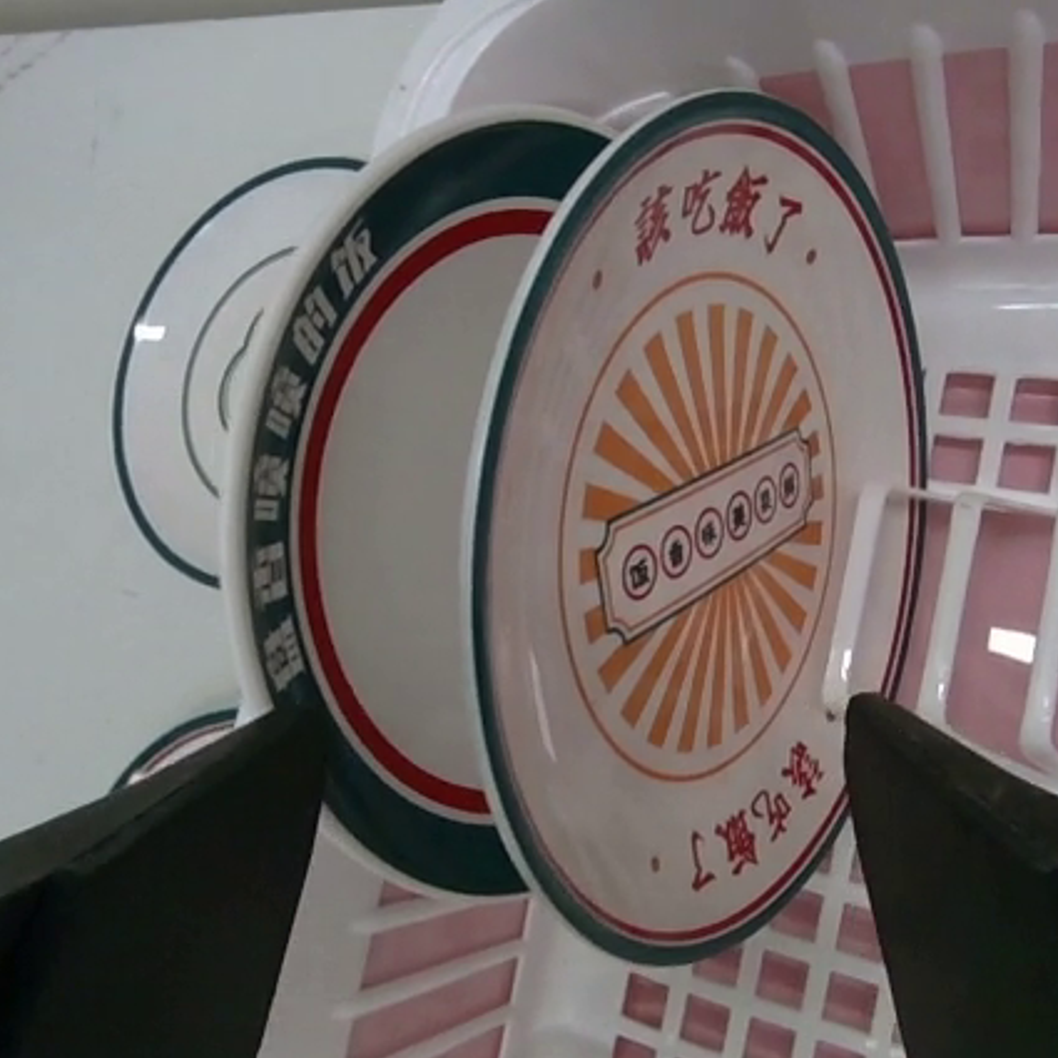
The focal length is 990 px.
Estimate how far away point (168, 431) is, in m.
0.427
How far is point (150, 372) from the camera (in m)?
0.434
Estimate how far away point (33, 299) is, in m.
0.485
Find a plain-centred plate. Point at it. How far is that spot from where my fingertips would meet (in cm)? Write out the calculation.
Where the fingertips would meet: pixel (582, 719), depth ≈ 14.9 cm
Plain-centred plate: pixel (359, 399), depth ≈ 19.3 cm
Ahead = object depth - fingertip depth = 19.3 - 14.9 = 4.4 cm
Right of the fingertips ≈ -4.5 cm
Down from the fingertips ≈ -5.7 cm
Distance = sqrt(ahead^2 + right^2 + down^2) = sqrt(4.4^2 + (-4.5)^2 + (-5.7)^2) = 8.5 cm
